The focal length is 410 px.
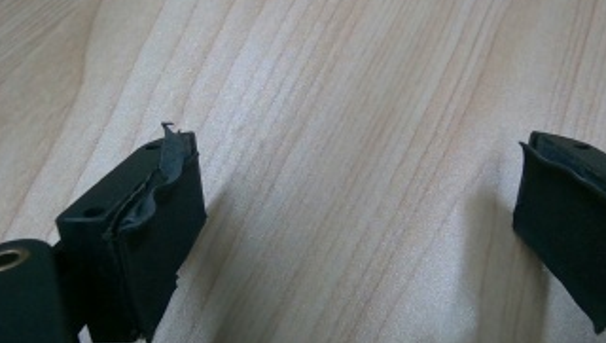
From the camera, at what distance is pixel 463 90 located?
4.51 inches

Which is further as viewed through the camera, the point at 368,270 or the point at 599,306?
the point at 368,270

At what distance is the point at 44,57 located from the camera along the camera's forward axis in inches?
5.02

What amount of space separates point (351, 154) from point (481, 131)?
3.7 cm

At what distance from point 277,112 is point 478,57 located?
0.06 meters

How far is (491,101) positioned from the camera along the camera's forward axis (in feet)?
0.37

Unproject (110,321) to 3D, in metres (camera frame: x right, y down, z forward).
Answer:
(-0.029, 0.023, 0.065)

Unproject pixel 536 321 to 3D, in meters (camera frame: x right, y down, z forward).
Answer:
(0.053, 0.034, 0.090)

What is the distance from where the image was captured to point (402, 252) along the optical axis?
9.8 cm

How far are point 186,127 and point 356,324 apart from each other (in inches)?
2.67

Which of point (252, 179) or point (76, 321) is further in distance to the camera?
point (252, 179)

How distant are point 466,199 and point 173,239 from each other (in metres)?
0.07

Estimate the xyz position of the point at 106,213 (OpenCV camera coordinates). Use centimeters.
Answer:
(-2.9, 0.6, 6.2)

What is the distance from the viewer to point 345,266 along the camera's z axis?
0.10 meters

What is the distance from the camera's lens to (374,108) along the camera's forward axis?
0.11 metres

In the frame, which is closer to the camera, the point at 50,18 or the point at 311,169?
the point at 311,169

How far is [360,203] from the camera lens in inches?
4.06

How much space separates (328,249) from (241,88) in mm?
53

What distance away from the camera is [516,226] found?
97mm

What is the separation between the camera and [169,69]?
12.3cm

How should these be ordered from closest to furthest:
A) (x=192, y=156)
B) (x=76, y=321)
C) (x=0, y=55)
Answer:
(x=76, y=321) → (x=192, y=156) → (x=0, y=55)

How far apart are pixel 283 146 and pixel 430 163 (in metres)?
0.04

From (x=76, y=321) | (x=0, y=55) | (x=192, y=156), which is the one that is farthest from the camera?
(x=0, y=55)
